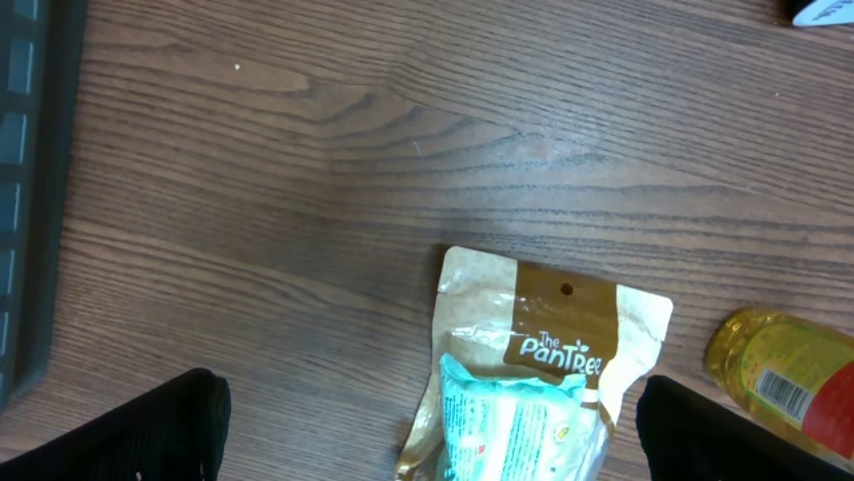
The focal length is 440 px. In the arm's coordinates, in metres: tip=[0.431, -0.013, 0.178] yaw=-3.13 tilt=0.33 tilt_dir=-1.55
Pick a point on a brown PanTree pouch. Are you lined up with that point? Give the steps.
Brown PanTree pouch: pixel (531, 321)
Where the gripper would land: (427, 259)
Gap right in the picture ≈ 0.059 m
Gap up in the picture ≈ -0.028 m
Picture right, in the arm's axes = (cos(yaw), sin(yaw)) = (cos(-3.13), sin(-3.13)) = (-1.000, -0.012)
Picture up, in the arm's axes = (-sin(yaw), cos(yaw)) = (0.012, -1.000)
Move = gap right · picture right + gap up · picture up = 0.059 · (-1.000, -0.012) + (-0.028) · (0.012, -1.000) = (-0.059, 0.027) m
Target = tip + move = (0.431, -0.013) + (-0.059, 0.027) = (0.372, 0.014) m
Length of the move = √((-0.059)² + 0.027²) = 0.065 m
Lined up (within 0.02 m)? 0.065 ≥ 0.02, so no
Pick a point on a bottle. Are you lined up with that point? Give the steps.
Bottle: pixel (778, 358)
Where the gripper would land: (427, 259)
Gap right in the picture ≈ 0.191 m
Gap up in the picture ≈ -0.043 m
Picture right, in the arm's axes = (cos(yaw), sin(yaw)) = (cos(-3.13), sin(-3.13)) = (-1.000, -0.012)
Picture up, in the arm's axes = (-sin(yaw), cos(yaw)) = (0.012, -1.000)
Move = gap right · picture right + gap up · picture up = 0.191 · (-1.000, -0.012) + (-0.043) · (0.012, -1.000) = (-0.192, 0.041) m
Target = tip + move = (0.431, -0.013) + (-0.192, 0.041) = (0.239, 0.028) m
Length of the move = √((-0.192)² + 0.041²) = 0.196 m
Lined up (within 0.02 m)? 0.196 ≥ 0.02, so no
